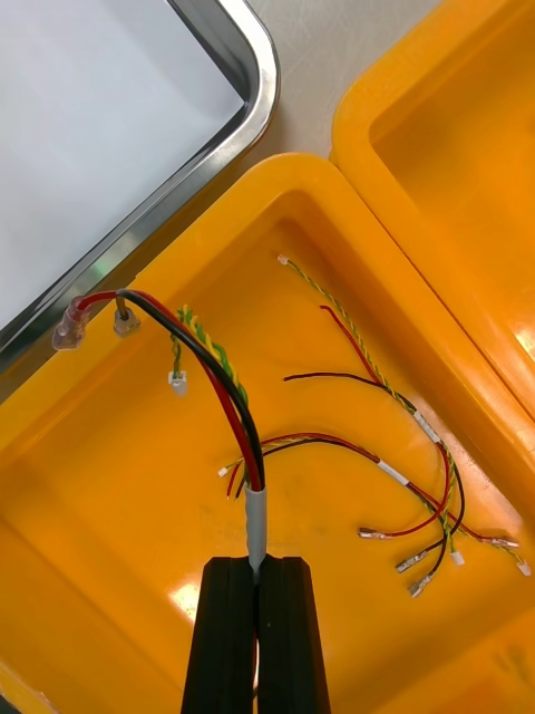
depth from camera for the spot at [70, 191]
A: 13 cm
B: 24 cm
B
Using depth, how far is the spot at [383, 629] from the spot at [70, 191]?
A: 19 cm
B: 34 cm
B
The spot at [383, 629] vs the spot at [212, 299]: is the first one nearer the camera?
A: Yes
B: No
B
